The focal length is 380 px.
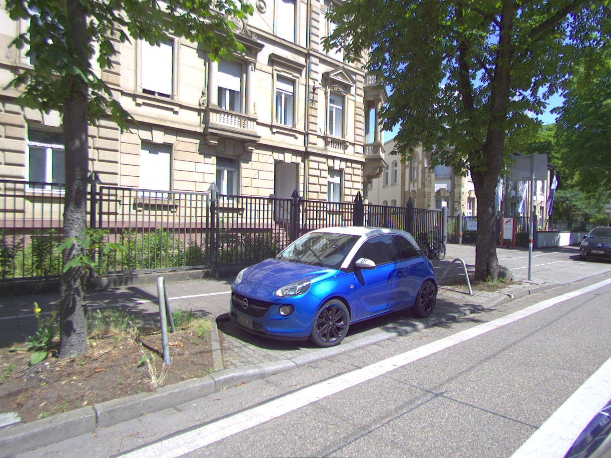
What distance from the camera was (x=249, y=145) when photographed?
16.1 metres

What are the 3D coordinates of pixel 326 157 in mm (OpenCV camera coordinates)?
(1063, -3523, 19228)

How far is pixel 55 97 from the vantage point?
345 centimetres

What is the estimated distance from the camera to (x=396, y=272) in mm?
5750

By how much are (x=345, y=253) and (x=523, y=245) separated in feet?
74.4

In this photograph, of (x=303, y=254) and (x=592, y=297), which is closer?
(x=303, y=254)

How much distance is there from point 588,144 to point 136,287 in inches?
1018

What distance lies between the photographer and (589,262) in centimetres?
1646

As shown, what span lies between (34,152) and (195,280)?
8.96 metres

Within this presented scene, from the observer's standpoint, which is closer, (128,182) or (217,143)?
(128,182)

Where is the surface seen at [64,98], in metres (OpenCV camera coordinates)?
(-2.19, -1.14, 3.44)

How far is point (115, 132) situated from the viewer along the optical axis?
12.8 meters

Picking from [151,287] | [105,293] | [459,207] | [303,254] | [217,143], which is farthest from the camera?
[459,207]

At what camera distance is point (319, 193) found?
19.0 metres

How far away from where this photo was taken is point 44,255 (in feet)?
28.2

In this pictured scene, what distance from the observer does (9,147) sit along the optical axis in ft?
36.1

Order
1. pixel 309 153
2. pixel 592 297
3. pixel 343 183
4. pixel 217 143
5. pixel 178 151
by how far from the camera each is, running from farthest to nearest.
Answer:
pixel 343 183 → pixel 309 153 → pixel 217 143 → pixel 178 151 → pixel 592 297

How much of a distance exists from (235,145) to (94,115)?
488 inches

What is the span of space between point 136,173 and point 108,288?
7.15 meters

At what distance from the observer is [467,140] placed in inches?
334

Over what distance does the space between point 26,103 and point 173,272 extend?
4.92m

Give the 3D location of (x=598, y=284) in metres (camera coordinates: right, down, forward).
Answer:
(7.86, 1.44, 10.15)

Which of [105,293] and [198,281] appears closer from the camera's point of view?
[105,293]
